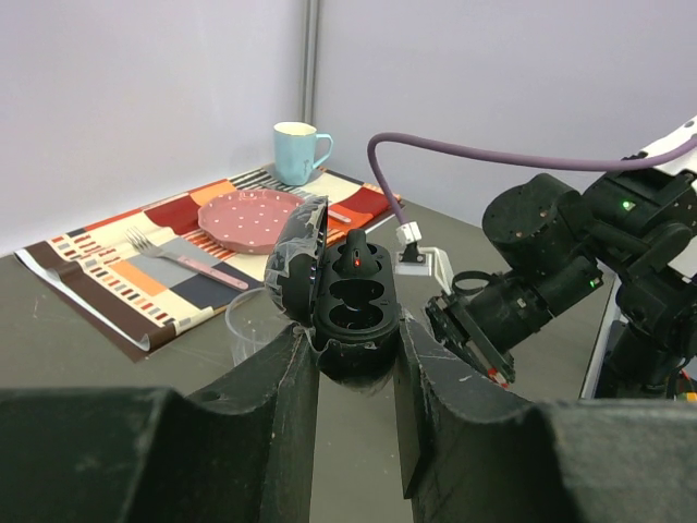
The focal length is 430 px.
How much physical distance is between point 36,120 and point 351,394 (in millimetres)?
560

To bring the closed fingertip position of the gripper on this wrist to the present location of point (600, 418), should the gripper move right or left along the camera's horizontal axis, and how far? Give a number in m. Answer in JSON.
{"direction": "right", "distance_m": 0.018}

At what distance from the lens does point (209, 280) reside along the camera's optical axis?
578mm

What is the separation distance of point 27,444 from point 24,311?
0.59 meters

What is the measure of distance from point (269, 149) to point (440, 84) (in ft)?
1.32

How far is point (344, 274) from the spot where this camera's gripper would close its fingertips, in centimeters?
2.5

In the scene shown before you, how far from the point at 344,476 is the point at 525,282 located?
0.23 m

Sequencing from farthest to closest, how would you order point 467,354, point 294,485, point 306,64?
point 306,64
point 467,354
point 294,485

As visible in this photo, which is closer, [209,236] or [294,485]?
[294,485]

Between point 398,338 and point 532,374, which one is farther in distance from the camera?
point 532,374

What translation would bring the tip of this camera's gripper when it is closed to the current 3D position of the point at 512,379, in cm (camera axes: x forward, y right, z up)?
(20.7, 13.2, -8.0)

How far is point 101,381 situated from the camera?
1.393 ft

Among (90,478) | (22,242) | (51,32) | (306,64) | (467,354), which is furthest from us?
(306,64)

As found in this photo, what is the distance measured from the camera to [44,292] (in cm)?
52.4

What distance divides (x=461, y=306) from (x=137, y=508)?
0.35 metres

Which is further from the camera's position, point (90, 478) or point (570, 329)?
point (570, 329)

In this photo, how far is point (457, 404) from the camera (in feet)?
0.23

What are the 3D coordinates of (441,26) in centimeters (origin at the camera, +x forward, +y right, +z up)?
(76.4, 15.8, 42.6)

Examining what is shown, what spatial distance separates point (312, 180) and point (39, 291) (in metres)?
0.53

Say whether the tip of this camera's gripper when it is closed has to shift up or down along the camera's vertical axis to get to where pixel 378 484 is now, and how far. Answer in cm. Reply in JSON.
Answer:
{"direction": "down", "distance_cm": 17.5}

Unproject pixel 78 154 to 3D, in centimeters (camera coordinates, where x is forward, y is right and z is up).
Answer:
(63.7, -41.7, 16.3)

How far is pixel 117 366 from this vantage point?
0.44 m

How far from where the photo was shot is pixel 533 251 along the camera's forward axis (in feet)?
1.05

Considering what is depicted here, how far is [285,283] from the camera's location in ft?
0.36

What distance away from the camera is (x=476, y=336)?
1.187 ft

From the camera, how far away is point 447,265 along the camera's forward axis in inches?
16.23

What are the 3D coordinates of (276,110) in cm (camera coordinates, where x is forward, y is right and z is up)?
(94.3, -17.3, 33.7)
